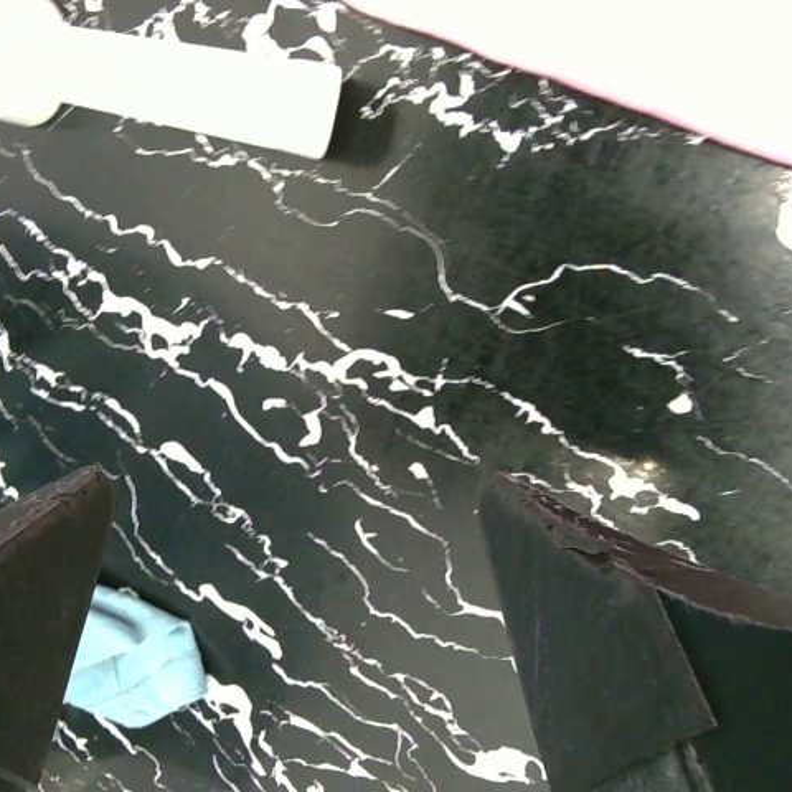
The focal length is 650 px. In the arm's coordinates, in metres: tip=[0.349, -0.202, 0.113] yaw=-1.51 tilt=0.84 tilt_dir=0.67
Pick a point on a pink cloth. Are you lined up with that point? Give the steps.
Pink cloth: pixel (731, 73)
Going straight down, the gripper lands at: (446, 408)
Gap right in the image ≈ 0.075 m
Gap up in the image ≈ 0.101 m
Image right, in the arm's axes = (cos(yaw), sin(yaw)) = (cos(-1.51), sin(-1.51)) = (0.061, -0.998)
Image up, in the arm's axes = (-sin(yaw), cos(yaw)) = (0.998, 0.061)
Move = gap right × image right + gap up × image up = 0.075 × (0.061, -0.998) + 0.101 × (0.998, 0.061) = (0.105, -0.069) m
New position = tip + move = (0.349, -0.202) + (0.105, -0.069) = (0.454, -0.271) m
Distance to move = √(0.105² + (-0.069)²) = 0.126 m
Lined up (within 0.02 m)? 0.126 ≥ 0.02, so no
